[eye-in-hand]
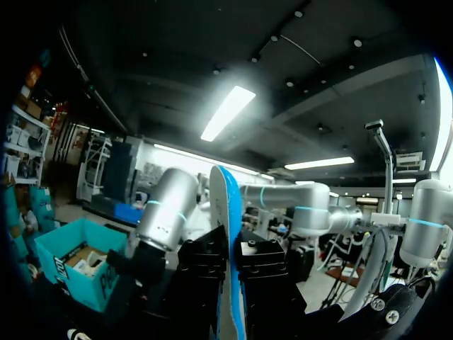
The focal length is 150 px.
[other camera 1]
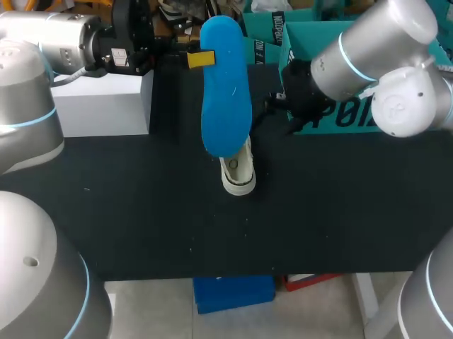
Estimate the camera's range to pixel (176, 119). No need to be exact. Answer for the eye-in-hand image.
361 cm
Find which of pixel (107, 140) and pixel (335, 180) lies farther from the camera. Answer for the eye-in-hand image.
pixel (335, 180)
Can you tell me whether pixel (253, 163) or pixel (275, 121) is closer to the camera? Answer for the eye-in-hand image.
pixel (275, 121)
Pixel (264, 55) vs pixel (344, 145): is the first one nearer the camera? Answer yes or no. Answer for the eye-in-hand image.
yes
